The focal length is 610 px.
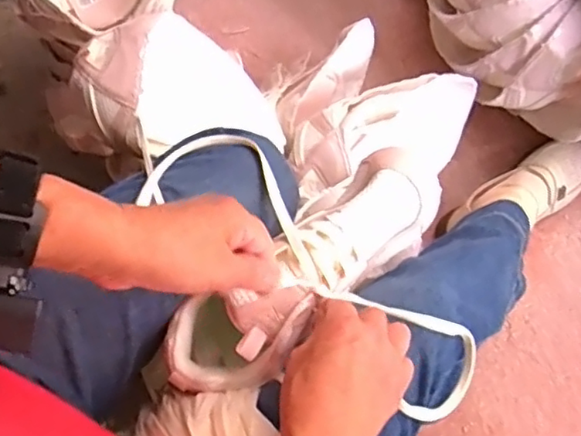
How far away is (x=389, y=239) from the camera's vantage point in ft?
1.599

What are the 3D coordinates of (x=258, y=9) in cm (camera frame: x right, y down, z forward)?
(-4.9, -31.8, 93.5)

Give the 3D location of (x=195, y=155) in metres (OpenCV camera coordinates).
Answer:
(-0.074, -0.048, 0.477)

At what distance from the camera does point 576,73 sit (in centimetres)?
72.6

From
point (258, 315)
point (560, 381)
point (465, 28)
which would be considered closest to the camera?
point (258, 315)

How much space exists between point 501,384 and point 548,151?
32.0 cm

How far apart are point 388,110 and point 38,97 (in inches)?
21.38

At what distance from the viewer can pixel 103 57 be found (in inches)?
21.64

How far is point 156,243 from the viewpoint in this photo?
32.4 centimetres

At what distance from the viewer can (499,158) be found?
883mm

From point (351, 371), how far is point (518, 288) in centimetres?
41.6

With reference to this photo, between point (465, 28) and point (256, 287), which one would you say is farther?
point (465, 28)

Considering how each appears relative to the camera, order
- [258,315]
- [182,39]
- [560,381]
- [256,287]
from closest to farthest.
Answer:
[256,287], [258,315], [182,39], [560,381]

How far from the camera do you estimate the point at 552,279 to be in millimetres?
847

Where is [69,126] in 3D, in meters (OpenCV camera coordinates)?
(-0.265, -0.110, 0.736)

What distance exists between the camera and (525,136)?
34.12 inches

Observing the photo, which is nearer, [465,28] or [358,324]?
[358,324]

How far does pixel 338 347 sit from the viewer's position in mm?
373

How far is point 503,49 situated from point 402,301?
425 millimetres

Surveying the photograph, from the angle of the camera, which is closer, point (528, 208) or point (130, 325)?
point (130, 325)

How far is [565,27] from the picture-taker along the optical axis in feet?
2.340

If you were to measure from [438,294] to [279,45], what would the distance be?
56.6cm

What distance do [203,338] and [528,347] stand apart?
1.561 feet
